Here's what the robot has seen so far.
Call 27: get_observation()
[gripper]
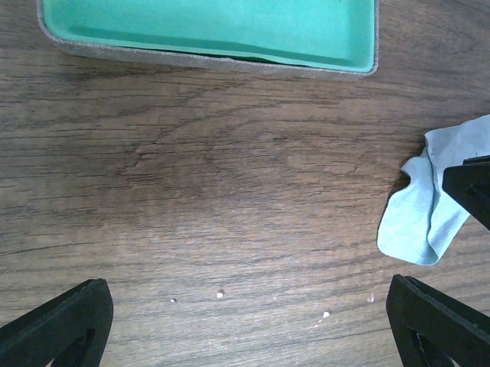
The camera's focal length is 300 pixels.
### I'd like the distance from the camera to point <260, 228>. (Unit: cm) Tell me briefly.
The depth is 16.5 cm.

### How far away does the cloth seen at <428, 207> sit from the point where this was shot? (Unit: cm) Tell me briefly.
Maybe 20.3 cm.

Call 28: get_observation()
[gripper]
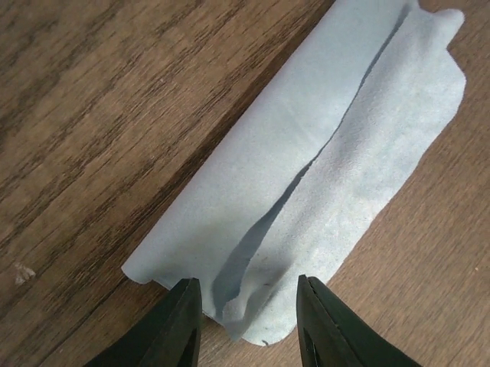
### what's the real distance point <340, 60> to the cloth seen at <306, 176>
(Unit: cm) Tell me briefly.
Around 4.3 cm, point to point.

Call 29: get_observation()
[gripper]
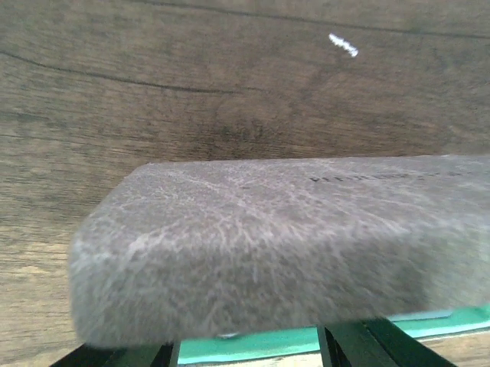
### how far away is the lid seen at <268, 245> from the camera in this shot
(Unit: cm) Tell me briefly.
About 4.5 cm.

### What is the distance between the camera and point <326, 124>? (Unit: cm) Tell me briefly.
About 13.2 cm from the camera.

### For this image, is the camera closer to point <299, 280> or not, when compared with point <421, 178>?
yes

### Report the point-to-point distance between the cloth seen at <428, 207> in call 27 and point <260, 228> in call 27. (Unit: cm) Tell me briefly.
Roughly 12.3 cm in a straight line.

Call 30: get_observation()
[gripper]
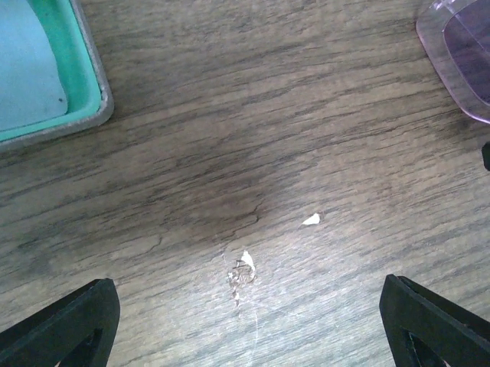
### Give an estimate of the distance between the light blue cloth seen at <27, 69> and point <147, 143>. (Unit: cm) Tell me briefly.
About 5.3 cm, straight-line.

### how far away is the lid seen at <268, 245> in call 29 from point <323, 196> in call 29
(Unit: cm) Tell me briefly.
approx 2.3 cm

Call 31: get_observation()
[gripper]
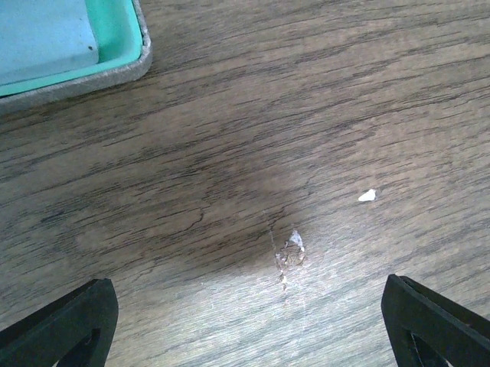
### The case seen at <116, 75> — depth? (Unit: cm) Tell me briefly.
It's 9.4 cm away.

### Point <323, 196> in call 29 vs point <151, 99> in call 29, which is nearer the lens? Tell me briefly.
Point <323, 196> in call 29, it seems.

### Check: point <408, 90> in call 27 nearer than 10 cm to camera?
no

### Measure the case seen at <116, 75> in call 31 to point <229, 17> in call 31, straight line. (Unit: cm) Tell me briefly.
They're about 4.9 cm apart.

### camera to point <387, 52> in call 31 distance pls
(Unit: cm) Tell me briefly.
12.6 cm from the camera.

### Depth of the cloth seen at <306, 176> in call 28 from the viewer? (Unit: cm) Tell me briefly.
Maybe 10.5 cm.

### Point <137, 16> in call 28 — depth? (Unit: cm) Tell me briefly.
Depth: 8.6 cm.

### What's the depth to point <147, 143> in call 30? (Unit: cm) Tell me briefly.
Depth: 13.0 cm.

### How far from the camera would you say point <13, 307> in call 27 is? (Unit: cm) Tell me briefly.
Roughly 12.9 cm.

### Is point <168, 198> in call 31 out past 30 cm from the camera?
no

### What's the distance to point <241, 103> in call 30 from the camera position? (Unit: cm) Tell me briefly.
Around 13.7 cm.

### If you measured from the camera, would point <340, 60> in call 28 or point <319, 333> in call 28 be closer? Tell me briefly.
Should be point <319, 333> in call 28.

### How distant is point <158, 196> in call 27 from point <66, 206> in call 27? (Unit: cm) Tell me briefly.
About 4.0 cm.

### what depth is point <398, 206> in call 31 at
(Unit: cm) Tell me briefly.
It's about 13.4 cm away.

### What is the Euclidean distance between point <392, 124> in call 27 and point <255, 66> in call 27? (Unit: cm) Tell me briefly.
Best guess: 10.2 cm.

